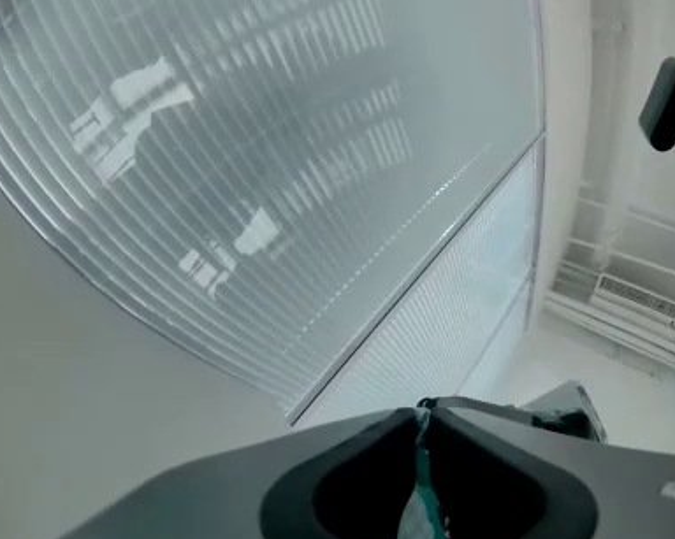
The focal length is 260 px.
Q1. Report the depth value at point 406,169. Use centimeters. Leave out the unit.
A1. 62.7

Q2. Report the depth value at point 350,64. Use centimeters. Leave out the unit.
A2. 45.0

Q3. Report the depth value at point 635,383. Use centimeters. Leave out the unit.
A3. 152.3

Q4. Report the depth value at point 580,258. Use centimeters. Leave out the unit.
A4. 216.9

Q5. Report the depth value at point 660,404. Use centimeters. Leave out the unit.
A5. 124.0

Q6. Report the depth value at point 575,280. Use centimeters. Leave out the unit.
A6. 225.4

